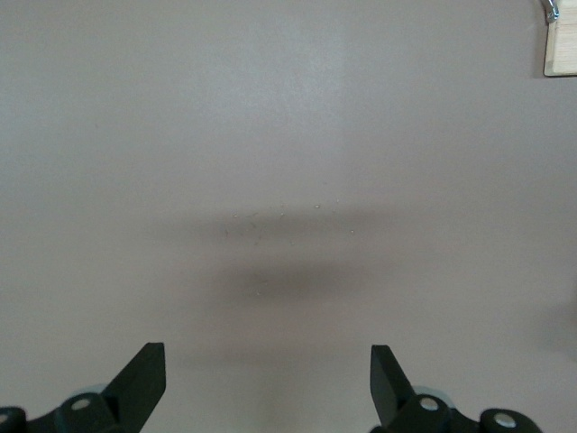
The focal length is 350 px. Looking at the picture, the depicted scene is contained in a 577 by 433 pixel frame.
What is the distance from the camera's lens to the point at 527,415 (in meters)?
0.544

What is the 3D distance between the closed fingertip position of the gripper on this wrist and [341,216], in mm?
324

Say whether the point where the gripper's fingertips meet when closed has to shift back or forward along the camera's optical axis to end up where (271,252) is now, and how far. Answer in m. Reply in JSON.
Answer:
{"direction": "forward", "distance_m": 0.319}

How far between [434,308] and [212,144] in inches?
15.12

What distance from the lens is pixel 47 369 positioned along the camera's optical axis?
52.6 centimetres

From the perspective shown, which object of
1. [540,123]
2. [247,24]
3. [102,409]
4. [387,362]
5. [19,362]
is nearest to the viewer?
[102,409]

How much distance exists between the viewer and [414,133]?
1.461 feet

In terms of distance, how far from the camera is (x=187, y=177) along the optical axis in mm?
459

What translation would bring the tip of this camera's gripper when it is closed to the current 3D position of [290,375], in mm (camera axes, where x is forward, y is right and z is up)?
(364, 9, -173)

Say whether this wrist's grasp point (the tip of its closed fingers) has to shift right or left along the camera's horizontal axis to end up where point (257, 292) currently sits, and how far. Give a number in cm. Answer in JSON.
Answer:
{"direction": "left", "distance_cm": 3.8}

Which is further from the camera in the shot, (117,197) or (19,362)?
(19,362)

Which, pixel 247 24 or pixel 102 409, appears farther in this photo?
pixel 247 24

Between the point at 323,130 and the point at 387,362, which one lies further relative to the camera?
the point at 323,130

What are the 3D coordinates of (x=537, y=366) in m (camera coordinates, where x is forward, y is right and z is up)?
(0.525, 0.374, -0.222)

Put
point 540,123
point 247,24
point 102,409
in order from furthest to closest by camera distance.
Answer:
point 540,123 → point 247,24 → point 102,409

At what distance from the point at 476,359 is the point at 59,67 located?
698mm

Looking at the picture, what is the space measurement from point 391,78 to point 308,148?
0.434 ft

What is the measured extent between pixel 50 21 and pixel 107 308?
1.233 feet

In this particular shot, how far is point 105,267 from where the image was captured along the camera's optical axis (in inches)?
19.22

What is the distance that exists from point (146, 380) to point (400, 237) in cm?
40.5

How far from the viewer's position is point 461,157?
1.485ft

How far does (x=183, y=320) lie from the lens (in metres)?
0.507

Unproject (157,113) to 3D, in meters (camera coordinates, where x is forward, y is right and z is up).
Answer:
(0.439, -0.169, 0.135)

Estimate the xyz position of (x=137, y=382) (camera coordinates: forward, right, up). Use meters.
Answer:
(0.123, -0.054, -0.057)

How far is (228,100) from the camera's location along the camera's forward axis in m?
0.436

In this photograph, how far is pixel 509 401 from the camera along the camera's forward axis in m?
0.539

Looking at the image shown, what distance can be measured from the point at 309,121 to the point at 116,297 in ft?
1.200
